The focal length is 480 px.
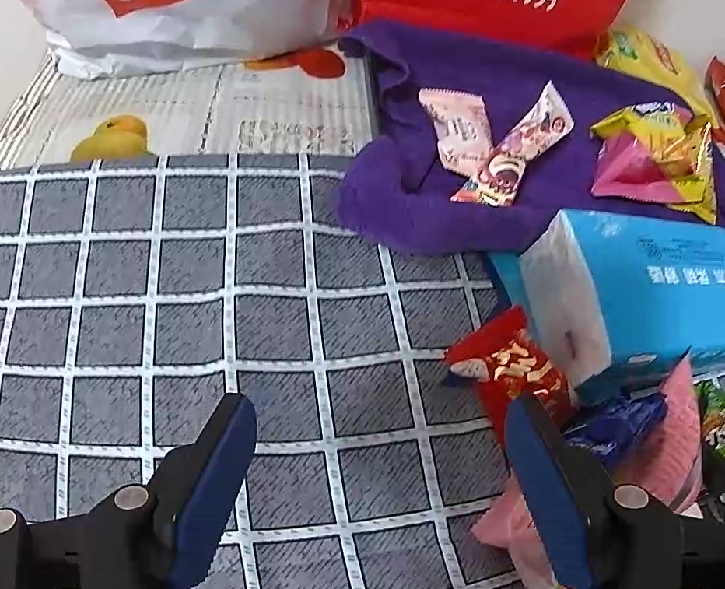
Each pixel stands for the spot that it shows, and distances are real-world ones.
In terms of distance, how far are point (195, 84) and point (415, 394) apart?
0.273 m

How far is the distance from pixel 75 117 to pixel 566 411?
37.1 centimetres

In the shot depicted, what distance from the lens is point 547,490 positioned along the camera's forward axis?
83mm

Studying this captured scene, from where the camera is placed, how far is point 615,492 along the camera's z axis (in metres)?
0.072

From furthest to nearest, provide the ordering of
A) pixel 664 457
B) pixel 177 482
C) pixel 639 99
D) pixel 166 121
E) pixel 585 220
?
pixel 639 99
pixel 166 121
pixel 585 220
pixel 664 457
pixel 177 482

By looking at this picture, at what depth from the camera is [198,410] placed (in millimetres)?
204

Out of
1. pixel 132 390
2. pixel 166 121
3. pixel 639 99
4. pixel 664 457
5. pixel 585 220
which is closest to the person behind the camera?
pixel 664 457

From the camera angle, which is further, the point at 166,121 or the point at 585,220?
the point at 166,121

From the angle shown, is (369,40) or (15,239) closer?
(15,239)

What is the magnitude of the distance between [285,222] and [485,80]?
0.758 feet

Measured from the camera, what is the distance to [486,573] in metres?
0.180

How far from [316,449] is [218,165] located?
0.553 ft

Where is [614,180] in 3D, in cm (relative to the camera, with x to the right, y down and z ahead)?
(18.3, -8.2, 30.8)

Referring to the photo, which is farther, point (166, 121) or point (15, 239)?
point (166, 121)

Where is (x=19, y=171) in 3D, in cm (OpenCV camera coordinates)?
(-21.0, -7.2, 23.0)

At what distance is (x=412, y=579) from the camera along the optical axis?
0.175 meters

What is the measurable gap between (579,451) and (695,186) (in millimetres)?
330

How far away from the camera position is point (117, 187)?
244 millimetres

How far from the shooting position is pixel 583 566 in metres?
0.062

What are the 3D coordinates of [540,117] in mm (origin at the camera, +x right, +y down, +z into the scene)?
(118, -118, 289)

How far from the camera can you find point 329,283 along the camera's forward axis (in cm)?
24.8

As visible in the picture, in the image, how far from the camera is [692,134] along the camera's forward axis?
1.010 feet

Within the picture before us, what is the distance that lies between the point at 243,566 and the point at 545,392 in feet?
0.501
